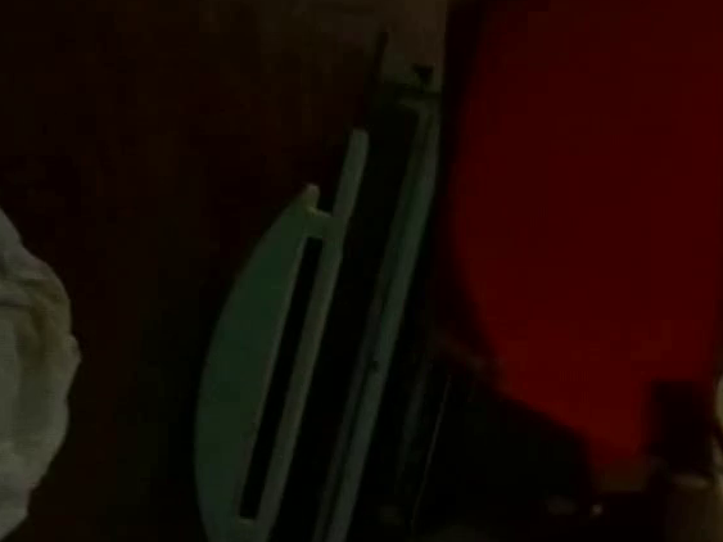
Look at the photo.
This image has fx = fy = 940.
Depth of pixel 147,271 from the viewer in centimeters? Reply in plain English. Its depth is about 30cm.
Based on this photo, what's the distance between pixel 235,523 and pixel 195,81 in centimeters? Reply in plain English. Somewhere around 16cm.
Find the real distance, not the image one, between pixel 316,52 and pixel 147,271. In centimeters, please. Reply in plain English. I'd say 14cm.
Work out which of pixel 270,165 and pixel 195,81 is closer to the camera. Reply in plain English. Should be pixel 195,81.
